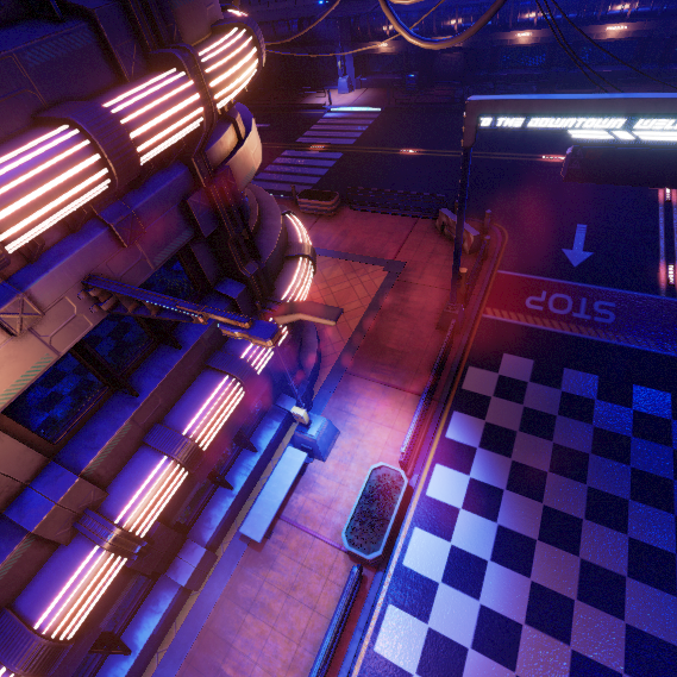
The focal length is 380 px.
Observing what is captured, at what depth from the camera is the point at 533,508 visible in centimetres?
962

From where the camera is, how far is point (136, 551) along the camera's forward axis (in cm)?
624

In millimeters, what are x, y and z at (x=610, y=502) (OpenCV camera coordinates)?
(6778, 4091, 9440)

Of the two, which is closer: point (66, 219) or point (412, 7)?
point (66, 219)

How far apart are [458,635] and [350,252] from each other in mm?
14107

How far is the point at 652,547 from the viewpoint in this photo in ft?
28.6

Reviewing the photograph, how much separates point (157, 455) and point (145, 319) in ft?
8.00

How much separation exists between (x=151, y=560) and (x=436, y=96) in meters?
32.2

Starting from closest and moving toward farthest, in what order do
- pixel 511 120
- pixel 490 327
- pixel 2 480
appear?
pixel 2 480 < pixel 511 120 < pixel 490 327

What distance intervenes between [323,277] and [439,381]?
7.12 m

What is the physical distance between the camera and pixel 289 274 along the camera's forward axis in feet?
31.2

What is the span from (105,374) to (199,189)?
3.53 meters

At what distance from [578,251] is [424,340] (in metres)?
7.85

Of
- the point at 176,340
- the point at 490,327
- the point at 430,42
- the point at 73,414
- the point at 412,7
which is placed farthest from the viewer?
the point at 412,7

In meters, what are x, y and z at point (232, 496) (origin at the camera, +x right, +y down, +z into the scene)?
(-2.84, 4.25, 10.14)

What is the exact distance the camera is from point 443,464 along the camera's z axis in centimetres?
1070

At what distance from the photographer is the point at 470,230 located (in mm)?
15772

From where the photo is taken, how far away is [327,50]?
102 ft

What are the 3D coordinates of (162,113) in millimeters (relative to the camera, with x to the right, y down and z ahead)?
(-2245, -2864, 4888)

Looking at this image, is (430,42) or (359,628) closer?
(359,628)

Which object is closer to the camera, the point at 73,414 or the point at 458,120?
the point at 73,414

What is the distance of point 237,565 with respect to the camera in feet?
31.6

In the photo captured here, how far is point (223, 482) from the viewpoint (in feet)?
32.3
